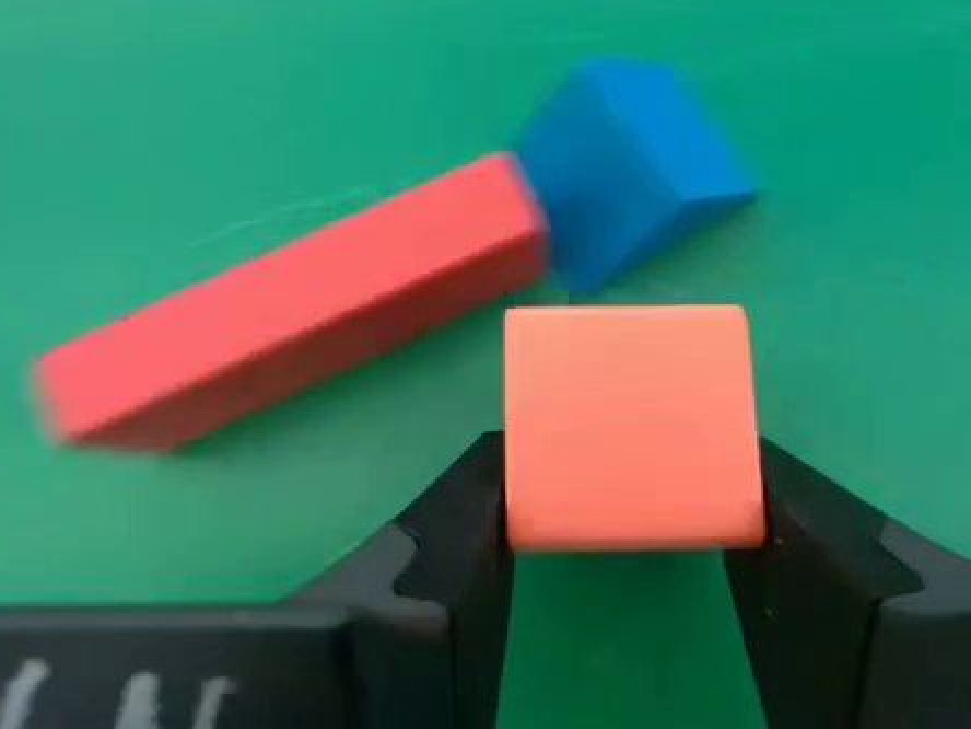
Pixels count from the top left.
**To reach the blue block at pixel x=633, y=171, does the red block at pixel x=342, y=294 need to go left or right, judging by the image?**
right

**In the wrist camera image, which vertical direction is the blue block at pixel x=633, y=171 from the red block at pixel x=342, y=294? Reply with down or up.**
up

